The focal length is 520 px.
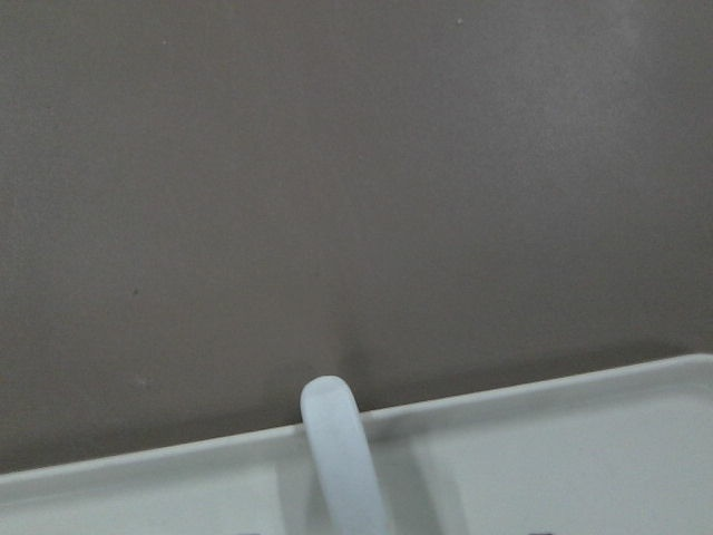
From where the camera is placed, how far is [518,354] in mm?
187

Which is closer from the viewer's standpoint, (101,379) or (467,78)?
(101,379)

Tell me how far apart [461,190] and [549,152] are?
1.61 inches

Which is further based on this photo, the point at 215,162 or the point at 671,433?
the point at 215,162

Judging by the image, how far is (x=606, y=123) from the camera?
0.707 ft

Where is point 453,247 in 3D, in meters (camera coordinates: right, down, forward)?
(0.037, -0.009, 0.198)

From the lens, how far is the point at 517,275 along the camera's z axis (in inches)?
7.70

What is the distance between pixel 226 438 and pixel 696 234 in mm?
192

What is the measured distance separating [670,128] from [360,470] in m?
0.186

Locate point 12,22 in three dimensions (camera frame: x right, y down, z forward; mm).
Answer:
(-150, -108, 224)

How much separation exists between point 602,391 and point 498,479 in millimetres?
48

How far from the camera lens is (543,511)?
0.170 m

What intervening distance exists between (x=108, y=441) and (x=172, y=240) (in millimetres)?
74

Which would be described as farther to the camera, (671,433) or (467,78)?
(467,78)

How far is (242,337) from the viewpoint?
0.187 meters

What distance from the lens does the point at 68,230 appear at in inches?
7.76

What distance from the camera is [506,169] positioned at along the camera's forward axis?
0.684ft

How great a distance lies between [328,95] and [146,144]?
0.251 ft

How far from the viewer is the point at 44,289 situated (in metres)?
0.190

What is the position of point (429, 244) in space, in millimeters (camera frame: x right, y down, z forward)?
(28, -10, 199)

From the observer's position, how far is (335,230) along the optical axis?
199 millimetres
